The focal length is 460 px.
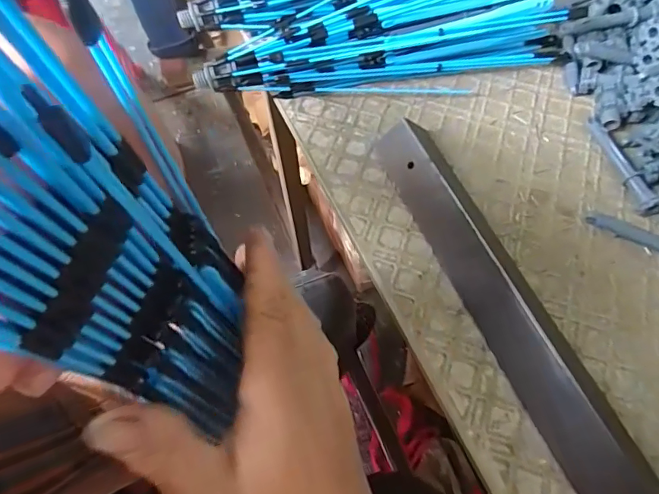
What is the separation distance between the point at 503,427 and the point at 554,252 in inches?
5.23

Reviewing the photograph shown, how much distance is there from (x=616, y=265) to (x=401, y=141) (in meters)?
0.18

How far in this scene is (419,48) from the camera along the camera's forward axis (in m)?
0.39

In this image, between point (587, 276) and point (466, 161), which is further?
point (466, 161)

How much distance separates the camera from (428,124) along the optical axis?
385mm

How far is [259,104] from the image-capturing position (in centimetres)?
119.0

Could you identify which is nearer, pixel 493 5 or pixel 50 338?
pixel 50 338

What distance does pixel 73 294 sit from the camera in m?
0.13

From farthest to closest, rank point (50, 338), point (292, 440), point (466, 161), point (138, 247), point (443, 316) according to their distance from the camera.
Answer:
1. point (466, 161)
2. point (443, 316)
3. point (292, 440)
4. point (138, 247)
5. point (50, 338)

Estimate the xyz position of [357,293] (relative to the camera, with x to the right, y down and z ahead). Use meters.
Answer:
(0.070, 0.112, 1.115)

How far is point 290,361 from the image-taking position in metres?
0.19

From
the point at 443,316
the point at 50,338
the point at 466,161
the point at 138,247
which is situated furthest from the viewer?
the point at 466,161

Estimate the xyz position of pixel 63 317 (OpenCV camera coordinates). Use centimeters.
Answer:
(-7.2, 1.9, 12.9)

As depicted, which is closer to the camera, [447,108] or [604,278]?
[604,278]

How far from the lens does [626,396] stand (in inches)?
11.12

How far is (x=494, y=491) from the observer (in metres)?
0.26

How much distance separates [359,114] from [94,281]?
0.30m

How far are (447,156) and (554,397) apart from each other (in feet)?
0.64

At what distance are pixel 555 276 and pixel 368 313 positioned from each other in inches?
24.19

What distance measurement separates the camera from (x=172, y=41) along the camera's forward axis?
1.18 meters

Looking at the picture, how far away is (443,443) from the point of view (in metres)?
0.90

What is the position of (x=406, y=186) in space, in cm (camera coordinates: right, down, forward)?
(6.0, -4.6, 35.1)

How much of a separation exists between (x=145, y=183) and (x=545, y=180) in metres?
0.31
